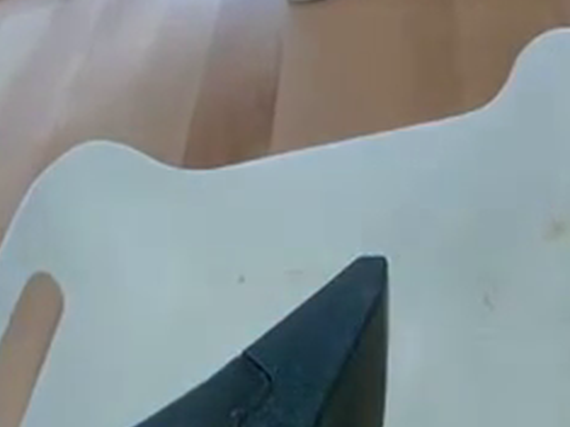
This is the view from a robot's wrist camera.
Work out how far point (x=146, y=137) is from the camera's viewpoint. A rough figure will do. It's roughly 16 inches from the lens.
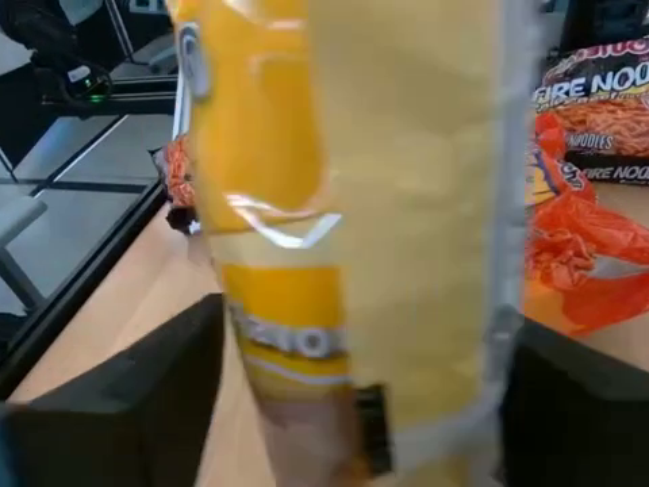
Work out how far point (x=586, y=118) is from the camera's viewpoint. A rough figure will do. It's roughly 12 inches from the lens.
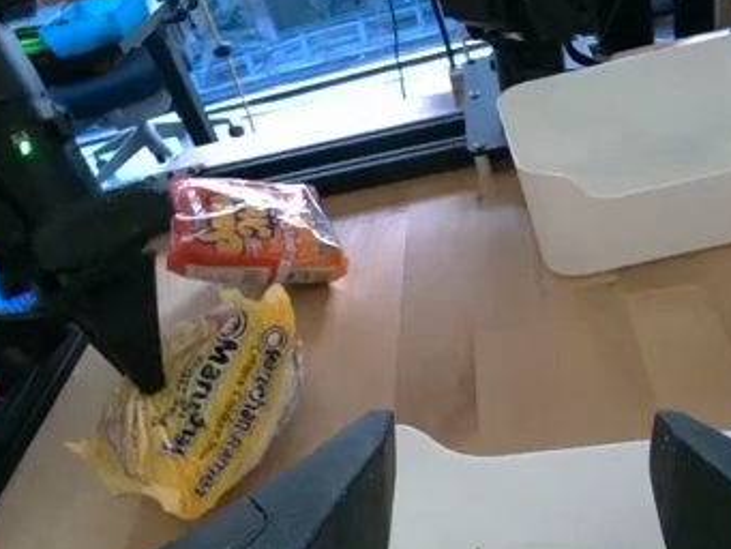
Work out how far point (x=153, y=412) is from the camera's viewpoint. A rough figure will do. It's roughly 15 inches from the lens.
